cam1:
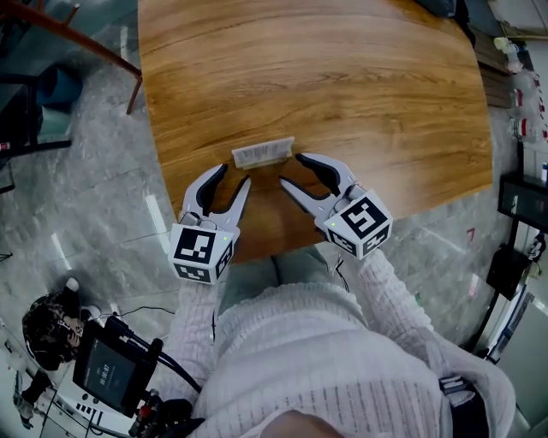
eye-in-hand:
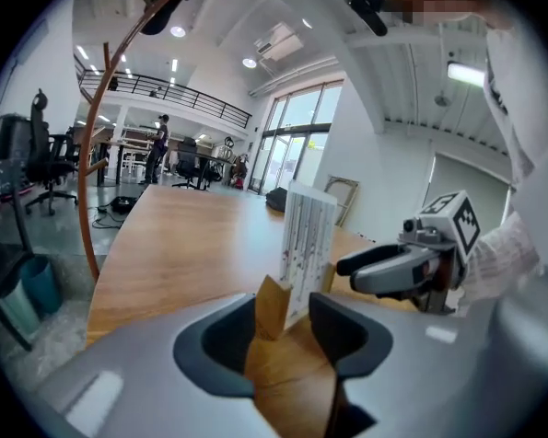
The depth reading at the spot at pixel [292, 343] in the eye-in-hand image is 0.11 m.
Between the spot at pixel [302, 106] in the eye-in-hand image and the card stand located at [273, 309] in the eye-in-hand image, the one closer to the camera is the card stand located at [273, 309] in the eye-in-hand image.
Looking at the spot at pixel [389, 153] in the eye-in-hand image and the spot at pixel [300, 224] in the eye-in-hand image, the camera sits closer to the spot at pixel [300, 224] in the eye-in-hand image.
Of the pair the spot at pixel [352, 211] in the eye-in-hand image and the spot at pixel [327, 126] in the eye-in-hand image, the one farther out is the spot at pixel [327, 126] in the eye-in-hand image.
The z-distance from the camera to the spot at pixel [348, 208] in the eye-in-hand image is 2.59 m.
